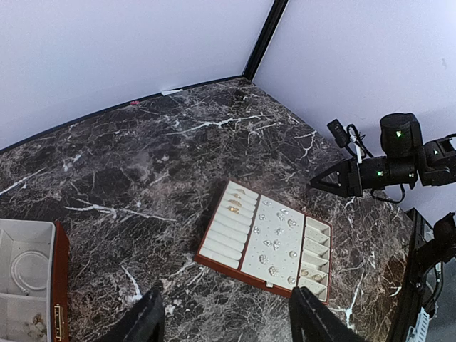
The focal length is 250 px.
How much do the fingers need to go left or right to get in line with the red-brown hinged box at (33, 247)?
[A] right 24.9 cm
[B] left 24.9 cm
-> B
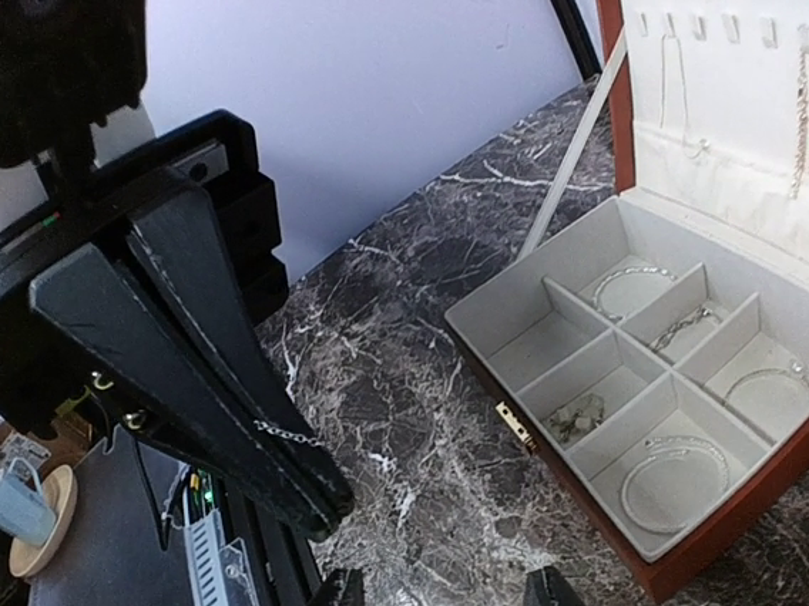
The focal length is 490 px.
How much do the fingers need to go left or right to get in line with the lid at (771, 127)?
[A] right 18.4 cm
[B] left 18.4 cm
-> A
